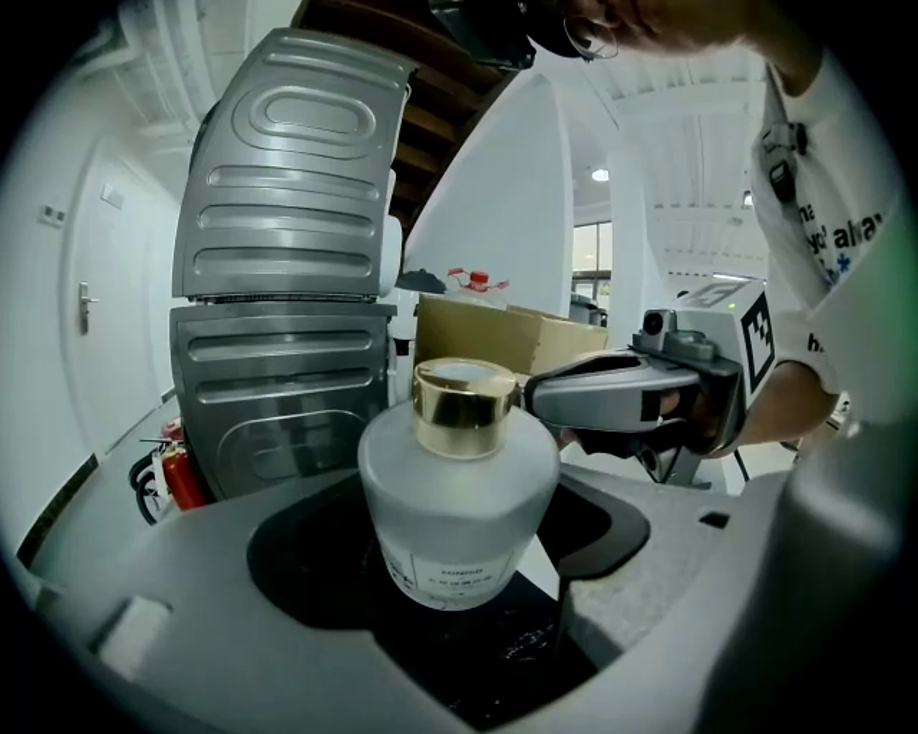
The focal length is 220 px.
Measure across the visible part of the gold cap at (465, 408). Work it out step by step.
True span ≈ 2.7 cm
Opposite edges: (415, 408), (509, 408)
Span in the image = 509 − 415 = 94 px
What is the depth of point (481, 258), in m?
1.314
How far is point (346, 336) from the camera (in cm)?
47.0
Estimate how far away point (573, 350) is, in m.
0.573
